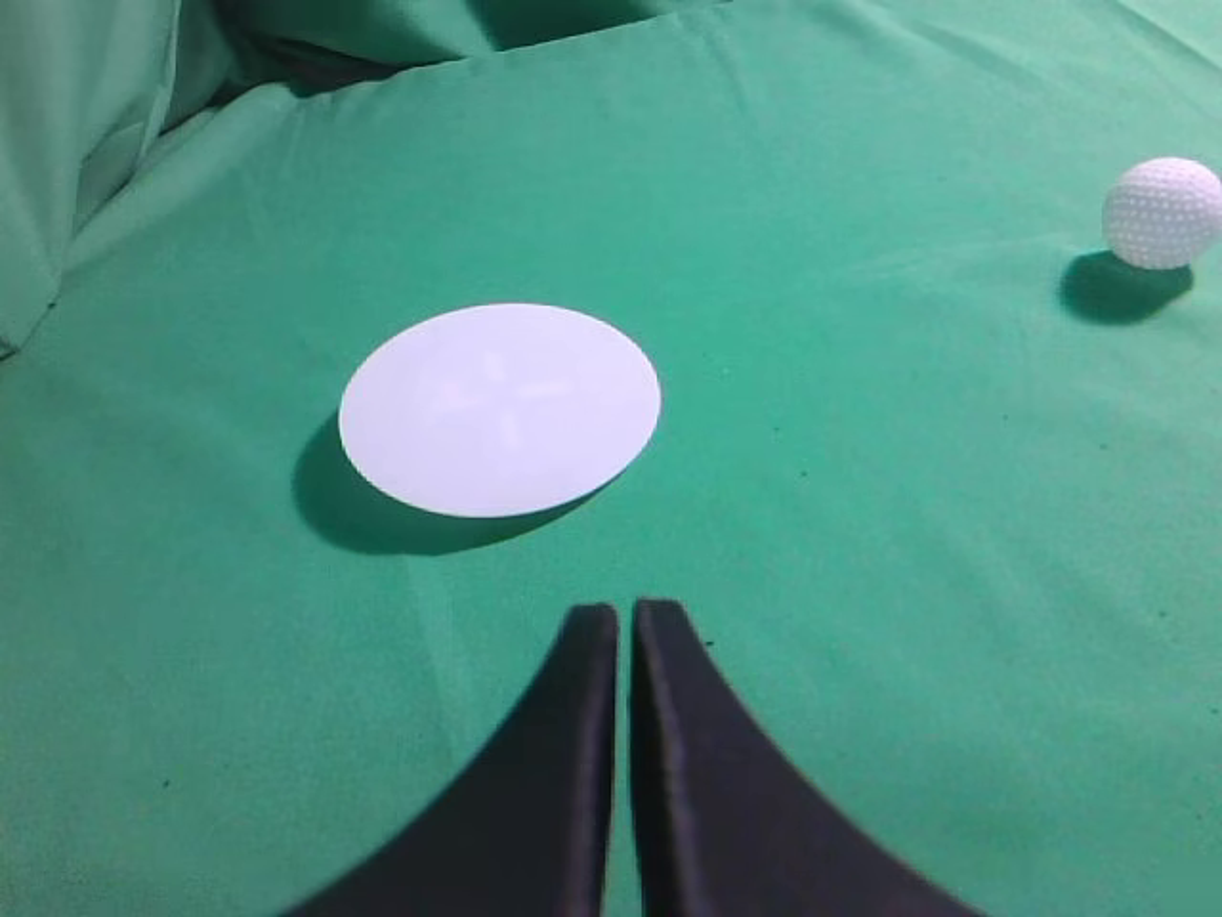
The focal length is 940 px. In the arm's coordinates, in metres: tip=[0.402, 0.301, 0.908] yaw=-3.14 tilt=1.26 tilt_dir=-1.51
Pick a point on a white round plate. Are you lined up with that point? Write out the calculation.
White round plate: at (501, 409)
Going straight down, the gripper lands: below the picture
Gap right in the picture ~ -0.064 m
Gap up in the picture ~ 0.196 m
Picture right, in the arm's axes = (cos(yaw), sin(yaw)) = (cos(-3.14), sin(-3.14)) = (-1.000, -0.002)
Picture up, in the arm's axes = (-sin(yaw), cos(yaw)) = (0.002, -1.000)
Move = gap right * picture right + gap up * picture up = -0.064 * (-1.000, -0.002) + 0.196 * (0.002, -1.000) = (0.064, -0.196) m
Goal = tip + move = (0.402, 0.301) + (0.064, -0.196) = (0.466, 0.105) m
Distance to move = sqrt(0.064**2 + (-0.196)**2) = 0.206 m
Lined up (within 0.02 m)? 0.206 >= 0.02, so no
